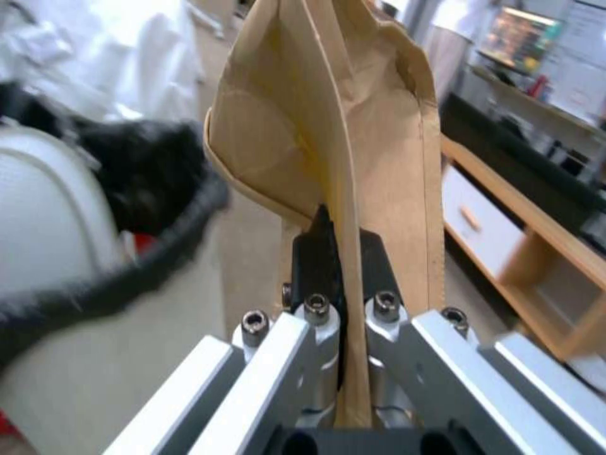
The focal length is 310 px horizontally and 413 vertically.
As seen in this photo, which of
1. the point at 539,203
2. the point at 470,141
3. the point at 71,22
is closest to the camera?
the point at 71,22

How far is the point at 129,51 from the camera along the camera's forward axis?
52.0 centimetres

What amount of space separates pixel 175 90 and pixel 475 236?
54.31 inches

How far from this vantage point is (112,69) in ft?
1.718

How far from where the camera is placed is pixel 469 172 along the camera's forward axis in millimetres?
1540

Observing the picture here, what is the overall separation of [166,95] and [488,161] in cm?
177.1

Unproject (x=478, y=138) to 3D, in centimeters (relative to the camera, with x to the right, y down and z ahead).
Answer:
(104.8, -39.4, 182.7)

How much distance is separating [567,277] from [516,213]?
1.003 feet

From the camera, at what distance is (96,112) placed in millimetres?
540

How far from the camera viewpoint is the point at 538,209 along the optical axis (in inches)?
56.86

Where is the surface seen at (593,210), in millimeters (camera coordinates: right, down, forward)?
(1243, -53, 1311)

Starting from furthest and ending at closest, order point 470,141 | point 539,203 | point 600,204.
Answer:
1. point 470,141
2. point 539,203
3. point 600,204

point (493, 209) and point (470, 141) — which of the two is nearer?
point (493, 209)

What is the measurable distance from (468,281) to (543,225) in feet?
1.291

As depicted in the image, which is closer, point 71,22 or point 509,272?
point 71,22

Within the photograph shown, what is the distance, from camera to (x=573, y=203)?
139.2cm

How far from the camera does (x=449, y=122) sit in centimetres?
200.8

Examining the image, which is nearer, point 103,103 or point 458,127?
point 103,103

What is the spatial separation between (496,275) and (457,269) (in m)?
0.291

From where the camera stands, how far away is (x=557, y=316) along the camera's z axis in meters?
1.308

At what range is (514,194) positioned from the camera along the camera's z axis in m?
1.459

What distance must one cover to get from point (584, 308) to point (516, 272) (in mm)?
255

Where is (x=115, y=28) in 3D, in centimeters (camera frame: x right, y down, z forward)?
(-31.3, -24.8, 51.3)
